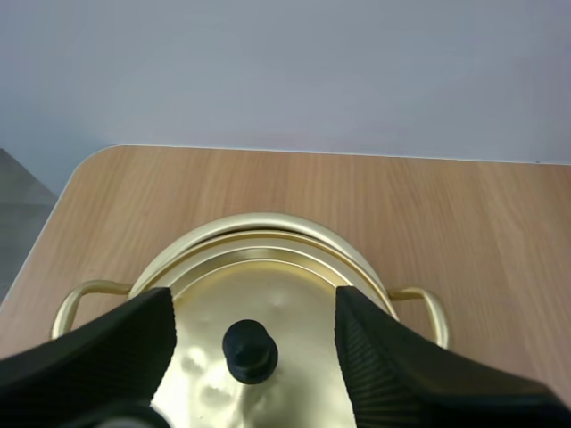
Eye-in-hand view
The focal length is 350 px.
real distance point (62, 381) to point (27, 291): 288mm
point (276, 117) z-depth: 323mm
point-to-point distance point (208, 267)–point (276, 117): 170mm
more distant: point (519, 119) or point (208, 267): point (519, 119)
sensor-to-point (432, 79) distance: 277mm
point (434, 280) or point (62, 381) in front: point (62, 381)
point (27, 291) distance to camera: 288mm
